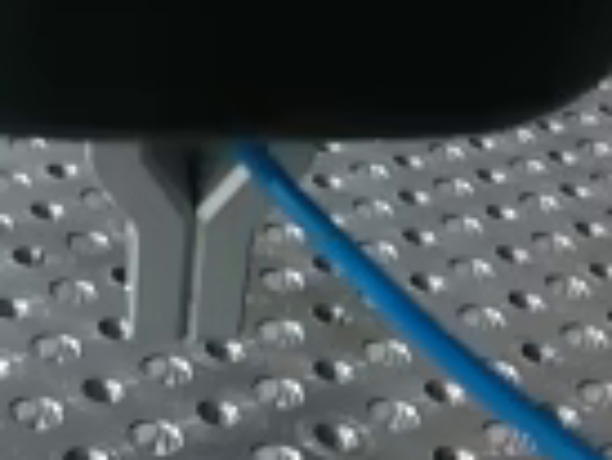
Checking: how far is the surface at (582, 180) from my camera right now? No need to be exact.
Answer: About 350 mm
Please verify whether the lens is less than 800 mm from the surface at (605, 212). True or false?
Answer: True
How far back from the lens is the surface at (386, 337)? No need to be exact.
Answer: About 264 mm
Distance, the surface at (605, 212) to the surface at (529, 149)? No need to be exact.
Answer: About 34 mm
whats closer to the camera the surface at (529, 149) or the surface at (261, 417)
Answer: The surface at (261, 417)
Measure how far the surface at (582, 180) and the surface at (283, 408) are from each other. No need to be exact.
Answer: About 141 mm
